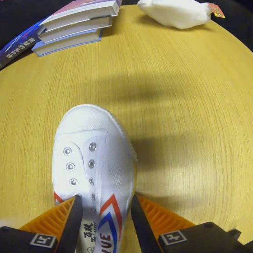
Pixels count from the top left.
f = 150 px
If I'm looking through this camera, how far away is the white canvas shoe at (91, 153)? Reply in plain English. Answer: Along the camera's viewing axis, the white canvas shoe at (91, 153) is 12.9 centimetres out.
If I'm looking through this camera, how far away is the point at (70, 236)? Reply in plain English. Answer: Along the camera's viewing axis, the point at (70, 236) is 6.9 centimetres out.
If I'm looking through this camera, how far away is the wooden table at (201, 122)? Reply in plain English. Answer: Along the camera's viewing axis, the wooden table at (201, 122) is 16.7 centimetres out.
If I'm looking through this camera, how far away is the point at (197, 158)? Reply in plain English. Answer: Along the camera's viewing axis, the point at (197, 158) is 15.3 centimetres out.
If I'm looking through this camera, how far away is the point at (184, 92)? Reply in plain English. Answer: Along the camera's viewing axis, the point at (184, 92) is 18.6 centimetres out.
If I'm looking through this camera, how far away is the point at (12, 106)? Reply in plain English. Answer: Along the camera's viewing axis, the point at (12, 106) is 24.3 centimetres out.
